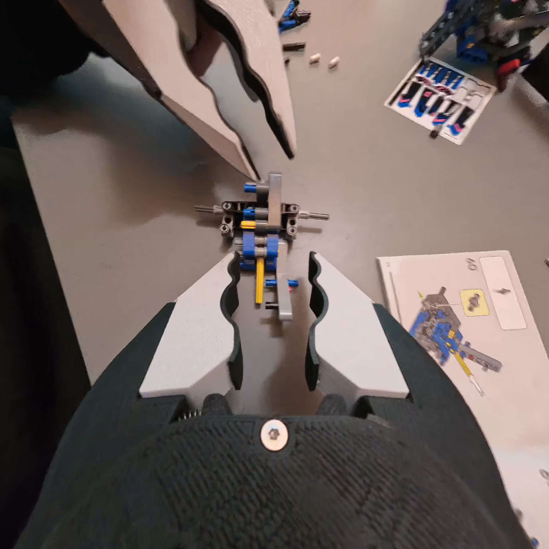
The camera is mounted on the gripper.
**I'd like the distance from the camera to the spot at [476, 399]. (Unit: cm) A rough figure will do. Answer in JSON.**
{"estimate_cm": 16}

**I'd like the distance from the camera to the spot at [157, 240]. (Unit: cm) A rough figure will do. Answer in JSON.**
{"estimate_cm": 19}

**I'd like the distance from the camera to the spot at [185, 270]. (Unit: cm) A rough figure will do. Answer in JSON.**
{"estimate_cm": 18}

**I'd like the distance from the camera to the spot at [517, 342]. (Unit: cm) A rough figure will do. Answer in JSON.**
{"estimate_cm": 16}

